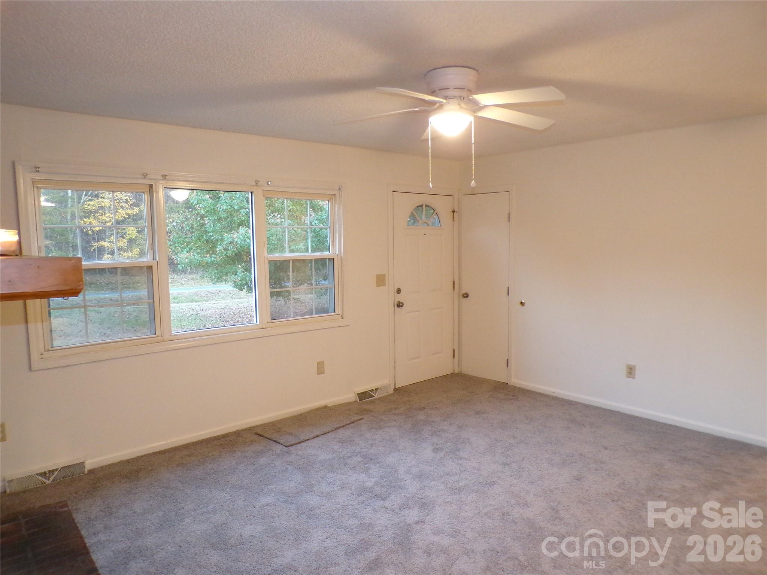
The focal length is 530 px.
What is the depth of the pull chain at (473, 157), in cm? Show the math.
Opposite edges: (473, 119), (473, 187)
Real span ~ 33.0 cm
Span in pixels = 187 - 119 = 68 px
Depth = focal length * real span / span in pixels = 530 * 33.0 / 68 = 257.2 cm
